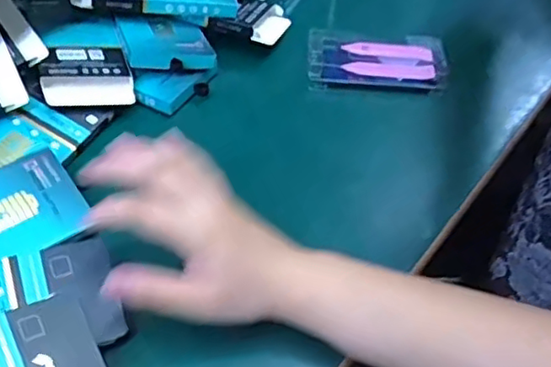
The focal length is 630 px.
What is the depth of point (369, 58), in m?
0.60
